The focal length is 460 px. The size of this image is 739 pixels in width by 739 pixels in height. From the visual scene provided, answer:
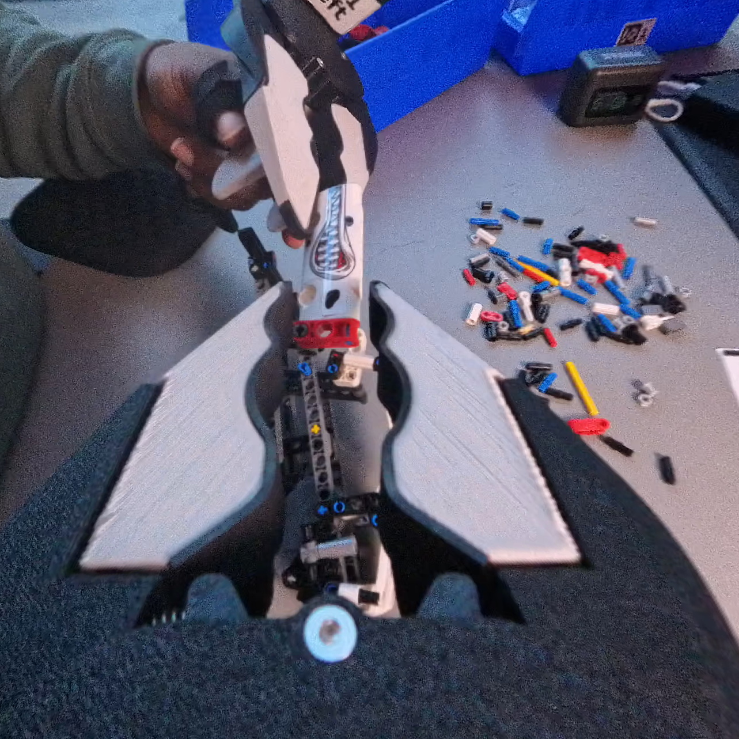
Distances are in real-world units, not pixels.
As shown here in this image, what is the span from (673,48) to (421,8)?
308 mm

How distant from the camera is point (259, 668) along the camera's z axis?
51mm

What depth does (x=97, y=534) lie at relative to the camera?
0.065 metres

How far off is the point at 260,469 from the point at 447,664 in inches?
1.50

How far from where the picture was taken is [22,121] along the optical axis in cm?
30.8

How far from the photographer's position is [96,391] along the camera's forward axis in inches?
12.20

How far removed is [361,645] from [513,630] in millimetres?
17

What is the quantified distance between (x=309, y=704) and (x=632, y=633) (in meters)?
0.039

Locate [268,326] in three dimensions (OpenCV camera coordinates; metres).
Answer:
(-0.026, -0.011, 0.111)

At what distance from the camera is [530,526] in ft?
0.235

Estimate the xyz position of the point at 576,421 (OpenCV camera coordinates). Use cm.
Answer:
(12.4, 3.0, 29.9)

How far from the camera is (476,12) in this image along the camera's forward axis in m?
0.455

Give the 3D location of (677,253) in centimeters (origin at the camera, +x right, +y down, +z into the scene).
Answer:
(24.3, -9.5, 38.6)

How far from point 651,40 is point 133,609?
28.94 inches

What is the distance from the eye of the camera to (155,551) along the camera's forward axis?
6.4 cm

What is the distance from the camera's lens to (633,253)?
385 mm

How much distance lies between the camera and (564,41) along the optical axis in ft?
1.678
